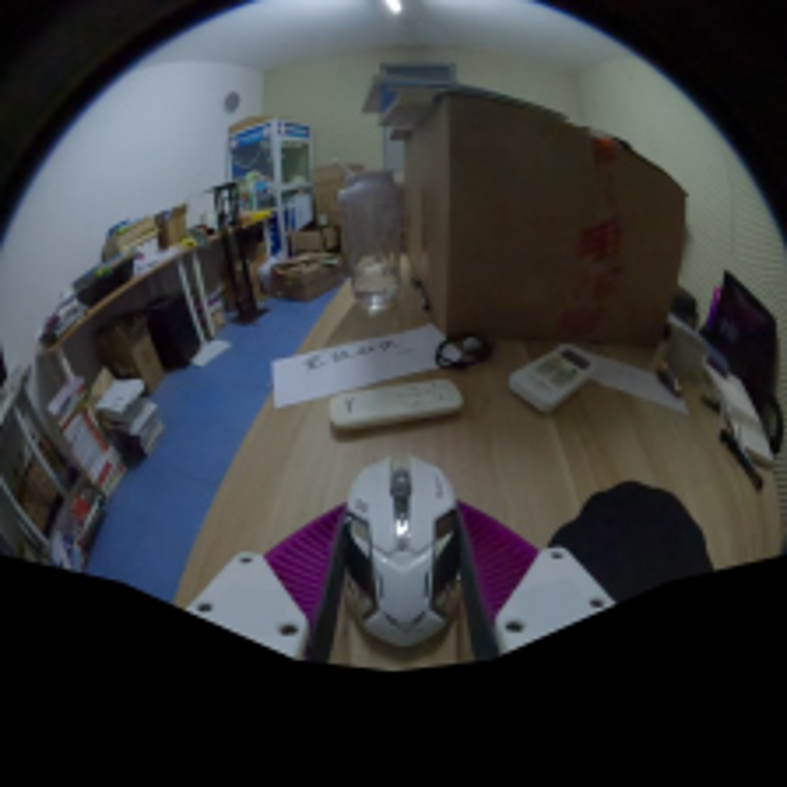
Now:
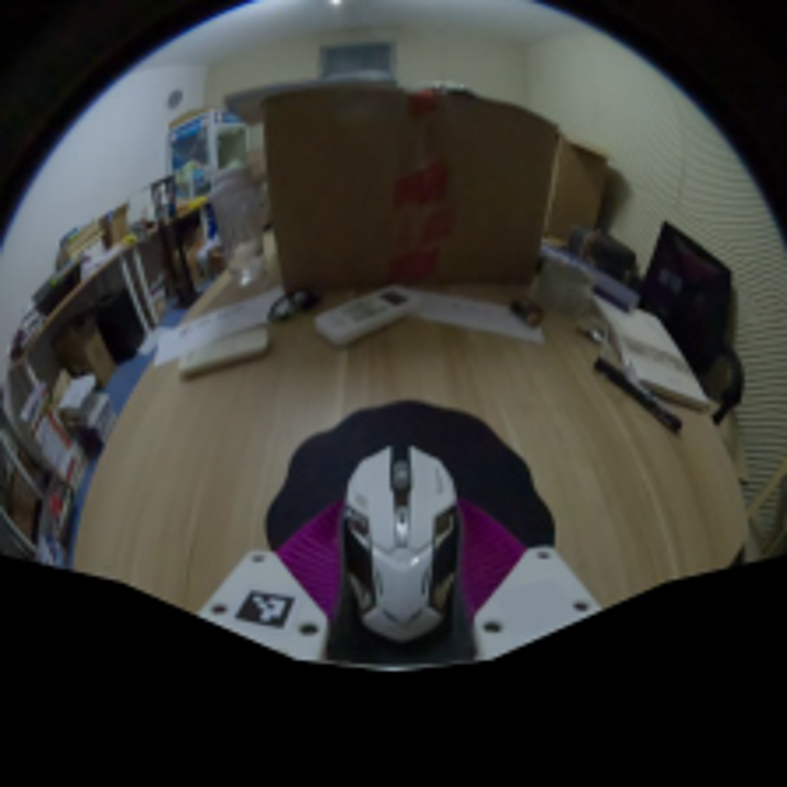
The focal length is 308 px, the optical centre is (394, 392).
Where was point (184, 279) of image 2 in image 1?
[246, 293]
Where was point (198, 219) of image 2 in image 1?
[261, 233]
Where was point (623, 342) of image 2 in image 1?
[731, 411]
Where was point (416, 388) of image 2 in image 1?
[627, 466]
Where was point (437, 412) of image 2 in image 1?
[650, 492]
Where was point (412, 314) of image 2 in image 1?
[593, 379]
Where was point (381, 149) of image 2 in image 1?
[571, 192]
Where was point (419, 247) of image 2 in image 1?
[588, 304]
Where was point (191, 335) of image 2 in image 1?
[326, 370]
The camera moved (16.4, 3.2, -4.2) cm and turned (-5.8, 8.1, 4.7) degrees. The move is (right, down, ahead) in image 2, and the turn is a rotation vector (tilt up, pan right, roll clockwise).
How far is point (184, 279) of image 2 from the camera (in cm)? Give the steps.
In image 1: (246, 293)
Lens distortion: too large to triangulate
Depth ~ 196.3 cm
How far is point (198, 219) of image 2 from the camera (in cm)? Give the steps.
In image 1: (261, 233)
Lens distortion: too large to triangulate
Depth ~ 216.6 cm
